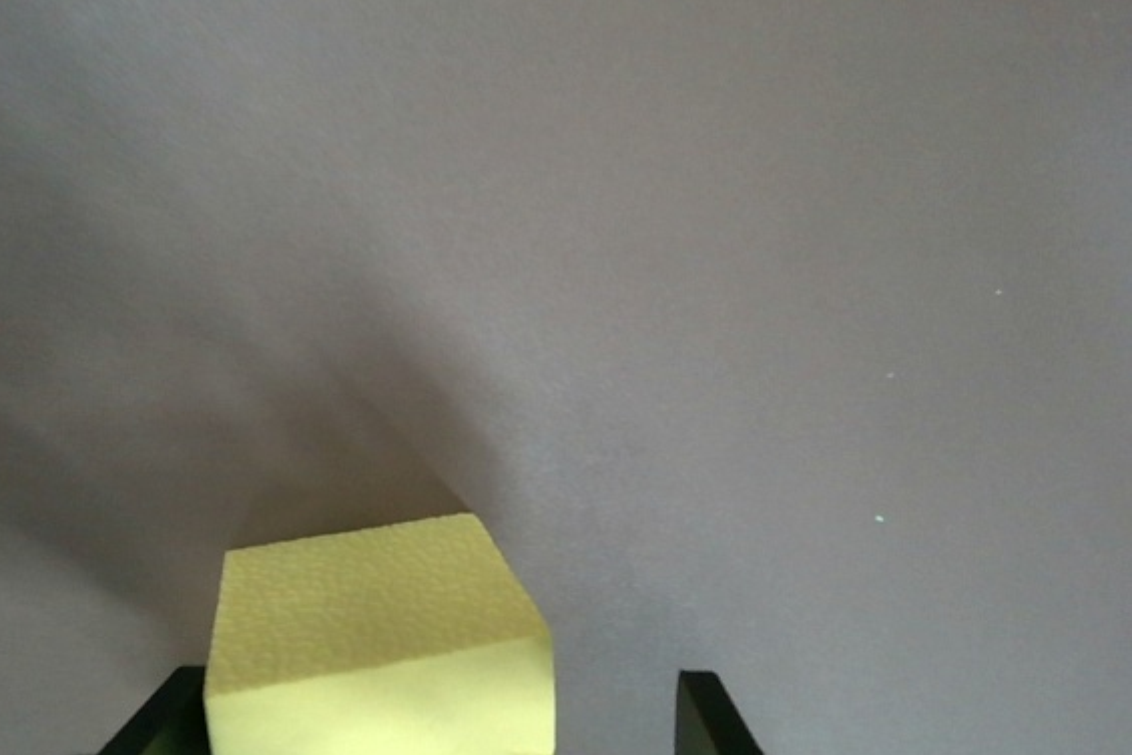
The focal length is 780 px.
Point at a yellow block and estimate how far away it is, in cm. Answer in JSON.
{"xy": [380, 703], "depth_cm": 12.4}
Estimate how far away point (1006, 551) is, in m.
0.244
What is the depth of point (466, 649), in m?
0.127
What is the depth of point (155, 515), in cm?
17.5
